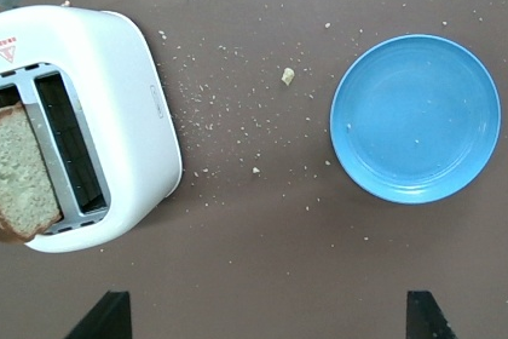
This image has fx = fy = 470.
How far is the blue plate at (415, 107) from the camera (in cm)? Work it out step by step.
Real span ≈ 19.7 cm
Opposite edges: (330, 119), (500, 119)
Apparent span = 500 − 330 = 170 px
Depth = focal length × real span ÷ apparent span = 470 × 19.7 ÷ 170 = 54.5 cm
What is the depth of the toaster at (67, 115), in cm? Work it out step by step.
Real span ≈ 21.5 cm
Opposite edges: (31, 6), (109, 240)
Apparent span = √((109 − 31)² + (240 − 6)²) = 247 px
Depth = focal length × real span ÷ apparent span = 470 × 21.5 ÷ 247 = 40.9 cm
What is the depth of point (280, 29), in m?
0.55
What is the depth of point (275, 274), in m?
0.60
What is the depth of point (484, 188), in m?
0.58
